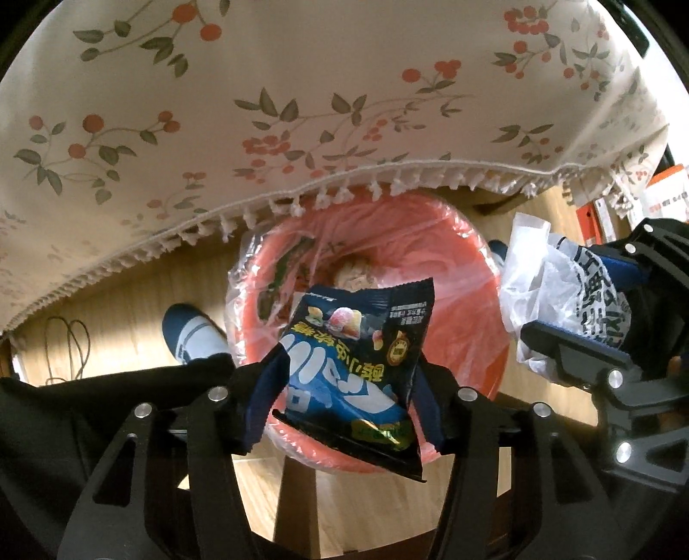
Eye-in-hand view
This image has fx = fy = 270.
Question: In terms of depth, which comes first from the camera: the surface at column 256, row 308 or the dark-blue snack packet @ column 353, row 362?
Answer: the dark-blue snack packet @ column 353, row 362

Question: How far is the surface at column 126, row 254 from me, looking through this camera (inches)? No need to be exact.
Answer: 8 inches

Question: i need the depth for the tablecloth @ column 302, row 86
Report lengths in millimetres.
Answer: 101 millimetres

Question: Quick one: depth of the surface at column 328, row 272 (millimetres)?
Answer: 454 millimetres

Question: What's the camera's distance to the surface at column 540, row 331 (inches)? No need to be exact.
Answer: 3 inches

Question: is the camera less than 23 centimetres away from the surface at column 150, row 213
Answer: yes

